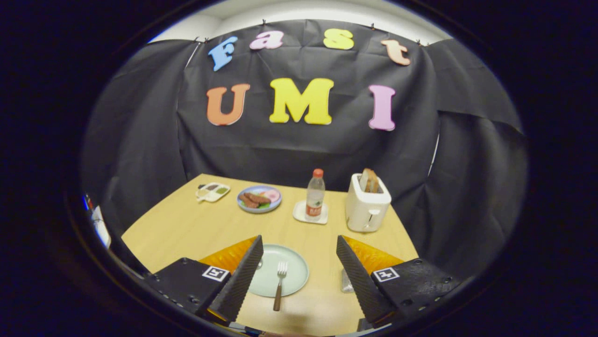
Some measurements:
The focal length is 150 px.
### From the camera's point of view, is the small white dish at (213, 192) or the white toaster at (366, 208) farther away?
Options: the white toaster | the small white dish
the small white dish

### What's the distance between the white toaster at (366, 208) and the wooden table at (186, 229)?
Options: 0.663 metres | 0.308 metres
0.663 metres

### Looking at this photo, what's the depth of the pale green plate at (293, 266)?
Options: 0.090 metres | 0.174 metres | 0.337 metres
0.337 metres

### Guess how far the wooden table at (186, 229) is from the lens.
Options: 4.120 metres | 1.895 metres | 0.401 metres | 0.872 metres
0.401 metres

### Report the depth value at the point at (188, 161).
Options: 1.338 metres | 0.903 metres | 0.609 metres | 1.983 metres
0.903 metres

### How much more distant than the point at (263, 206) is the point at (294, 88)?
Options: 0.086 metres | 0.124 metres
0.124 metres

### Along the viewing direction, how far away is the point at (417, 139)?
Options: 0.693 metres | 0.476 metres
0.693 metres

